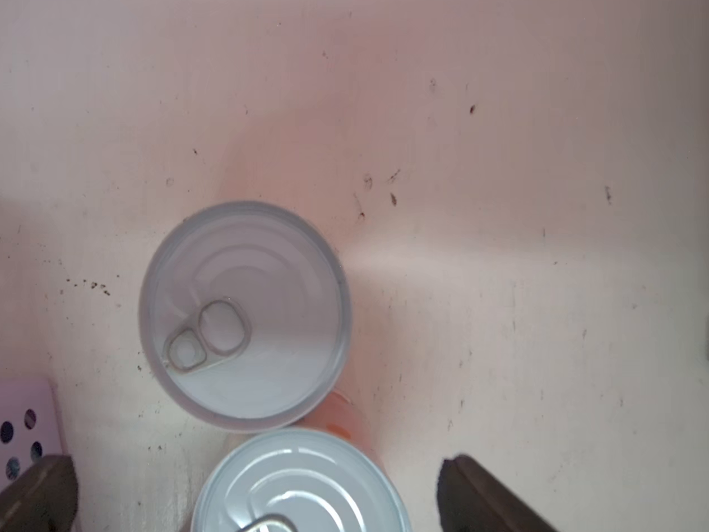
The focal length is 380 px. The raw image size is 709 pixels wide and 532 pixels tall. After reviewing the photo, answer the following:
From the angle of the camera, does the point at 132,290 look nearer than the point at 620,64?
Yes

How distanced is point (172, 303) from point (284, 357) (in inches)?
1.74

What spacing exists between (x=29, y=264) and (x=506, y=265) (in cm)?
24.5

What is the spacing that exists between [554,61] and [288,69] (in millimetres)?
127

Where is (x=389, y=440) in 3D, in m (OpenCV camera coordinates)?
(0.015, 0.079, 0.193)

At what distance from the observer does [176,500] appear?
17.8cm

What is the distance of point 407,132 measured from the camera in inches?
7.77

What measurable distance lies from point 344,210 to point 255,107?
0.068 meters

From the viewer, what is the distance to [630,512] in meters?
0.208

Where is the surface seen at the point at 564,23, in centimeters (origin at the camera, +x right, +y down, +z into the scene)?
(9.6, -10.8, 20.9)

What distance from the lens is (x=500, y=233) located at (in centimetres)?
20.2

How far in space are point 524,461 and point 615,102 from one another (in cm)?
16.2

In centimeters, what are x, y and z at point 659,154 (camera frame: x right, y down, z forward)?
(13.5, -4.8, 21.2)

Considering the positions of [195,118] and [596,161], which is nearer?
[195,118]

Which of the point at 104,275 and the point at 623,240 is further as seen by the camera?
the point at 623,240

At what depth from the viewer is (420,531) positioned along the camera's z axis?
0.195 meters

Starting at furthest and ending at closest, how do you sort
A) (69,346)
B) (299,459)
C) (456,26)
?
(456,26), (69,346), (299,459)

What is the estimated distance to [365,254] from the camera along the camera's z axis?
0.634 feet

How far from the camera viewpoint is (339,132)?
19.3 centimetres

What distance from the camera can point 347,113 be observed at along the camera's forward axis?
0.636ft

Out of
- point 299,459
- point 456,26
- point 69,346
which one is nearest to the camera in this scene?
point 299,459

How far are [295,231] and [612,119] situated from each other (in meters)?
0.167

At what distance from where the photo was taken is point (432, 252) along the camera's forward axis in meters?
0.198
